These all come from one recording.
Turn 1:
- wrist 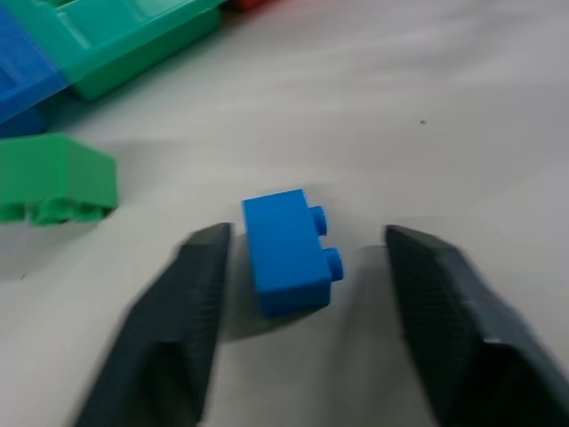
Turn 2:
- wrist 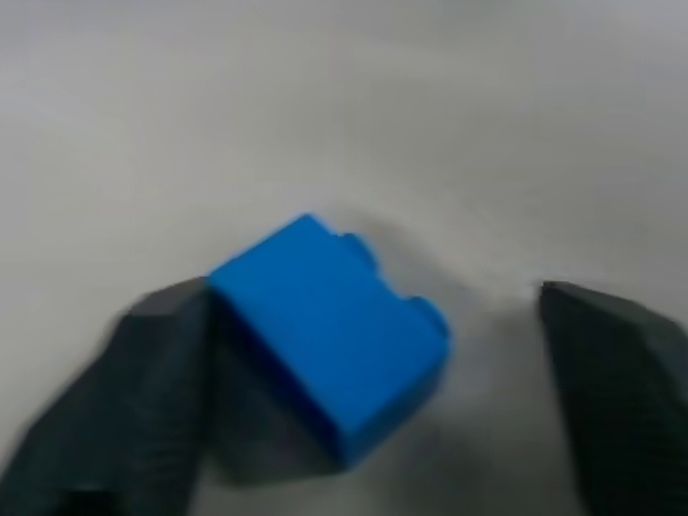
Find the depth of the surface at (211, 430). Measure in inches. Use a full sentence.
Along the camera's viewing axis, the surface at (211, 430) is 3.9 inches out.
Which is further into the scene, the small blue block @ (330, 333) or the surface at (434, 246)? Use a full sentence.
Of the small blue block @ (330, 333) and the surface at (434, 246), the more remote from the camera is the surface at (434, 246).
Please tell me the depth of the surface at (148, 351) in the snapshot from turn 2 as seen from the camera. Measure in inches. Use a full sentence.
The distance between the lens and the surface at (148, 351) in the snapshot from turn 2 is 3.0 inches.
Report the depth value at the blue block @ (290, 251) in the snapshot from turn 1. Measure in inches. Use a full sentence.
The distance from the camera to the blue block @ (290, 251) in the snapshot from turn 1 is 3.9 inches.
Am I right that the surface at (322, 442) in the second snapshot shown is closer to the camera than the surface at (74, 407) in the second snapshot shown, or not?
No.
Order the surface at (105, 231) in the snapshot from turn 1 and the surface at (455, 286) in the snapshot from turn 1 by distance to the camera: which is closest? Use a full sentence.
Between the surface at (105, 231) in the snapshot from turn 1 and the surface at (455, 286) in the snapshot from turn 1, the one that comes first in depth is the surface at (455, 286) in the snapshot from turn 1.
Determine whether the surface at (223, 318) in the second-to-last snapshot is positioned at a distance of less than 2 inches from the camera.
No.
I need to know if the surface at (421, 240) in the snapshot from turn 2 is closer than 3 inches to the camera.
No.
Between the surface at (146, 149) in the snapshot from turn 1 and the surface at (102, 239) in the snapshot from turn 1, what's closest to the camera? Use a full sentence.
Of the surface at (146, 149) in the snapshot from turn 1 and the surface at (102, 239) in the snapshot from turn 1, the shallower in depth is the surface at (102, 239) in the snapshot from turn 1.
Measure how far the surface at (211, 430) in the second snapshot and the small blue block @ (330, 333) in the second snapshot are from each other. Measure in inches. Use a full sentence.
In the real scene, the surface at (211, 430) in the second snapshot and the small blue block @ (330, 333) in the second snapshot are separated by 1.0 inches, point to point.
